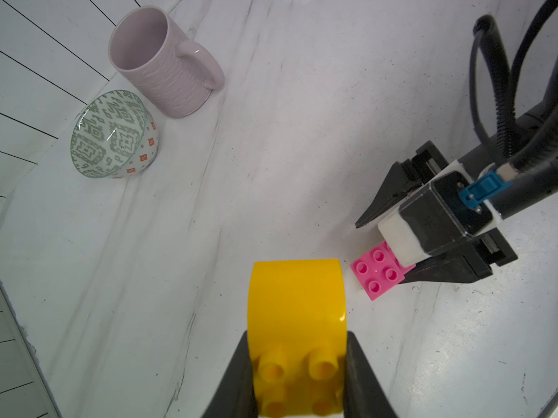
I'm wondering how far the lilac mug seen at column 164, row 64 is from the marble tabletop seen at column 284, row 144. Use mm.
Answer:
It comes to 167mm.
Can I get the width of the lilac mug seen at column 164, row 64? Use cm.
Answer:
Looks like 8.7cm.
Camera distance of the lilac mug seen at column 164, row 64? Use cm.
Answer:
Around 28.1cm.
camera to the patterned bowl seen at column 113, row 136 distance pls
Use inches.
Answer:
The camera is 13.2in from the patterned bowl seen at column 113, row 136.
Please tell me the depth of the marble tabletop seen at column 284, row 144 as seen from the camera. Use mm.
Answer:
The depth is 305mm.
